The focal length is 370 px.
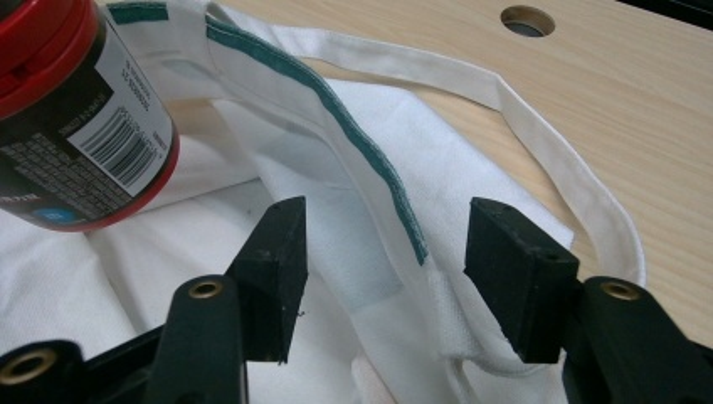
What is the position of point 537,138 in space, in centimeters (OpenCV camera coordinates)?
(12.9, -4.5, 25.9)

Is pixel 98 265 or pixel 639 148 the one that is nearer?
pixel 98 265

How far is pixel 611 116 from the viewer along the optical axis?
10.90 inches

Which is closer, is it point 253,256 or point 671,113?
point 253,256

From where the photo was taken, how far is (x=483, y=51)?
31.3 centimetres

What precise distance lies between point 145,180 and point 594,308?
136 mm

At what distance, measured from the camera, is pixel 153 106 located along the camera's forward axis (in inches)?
5.06

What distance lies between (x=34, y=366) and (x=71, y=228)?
0.094 metres

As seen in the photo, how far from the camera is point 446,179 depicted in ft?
0.562

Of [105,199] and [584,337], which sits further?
[105,199]

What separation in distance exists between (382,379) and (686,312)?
184 mm

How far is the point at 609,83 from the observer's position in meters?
0.297

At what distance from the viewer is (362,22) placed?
0.330 metres

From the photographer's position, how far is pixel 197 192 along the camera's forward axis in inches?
8.81

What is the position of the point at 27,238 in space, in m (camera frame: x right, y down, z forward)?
(-0.163, 0.018, 0.180)

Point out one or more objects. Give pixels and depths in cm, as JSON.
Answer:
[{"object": "tub", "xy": [76, 127], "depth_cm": 10.0}]

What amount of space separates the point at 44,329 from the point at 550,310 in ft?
0.681

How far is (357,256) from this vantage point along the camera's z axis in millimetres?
152
